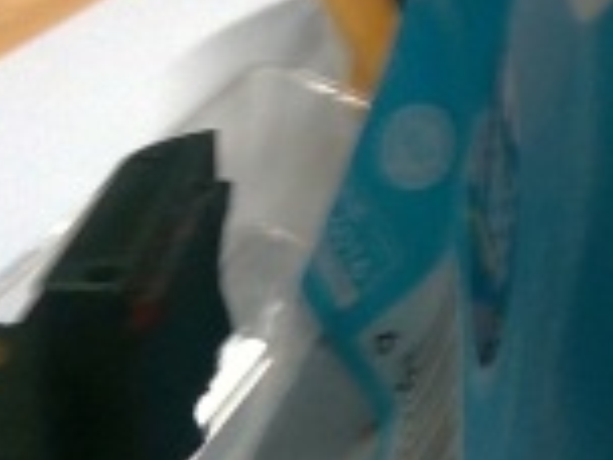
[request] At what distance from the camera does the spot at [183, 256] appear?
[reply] Approx. 8.7 cm.
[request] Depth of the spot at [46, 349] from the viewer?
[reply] Approx. 7.7 cm.
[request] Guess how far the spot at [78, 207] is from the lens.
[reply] Approx. 35.2 cm.
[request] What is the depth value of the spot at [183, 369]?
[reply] Approx. 9.0 cm.
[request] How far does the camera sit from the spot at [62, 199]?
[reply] Approx. 35.5 cm.
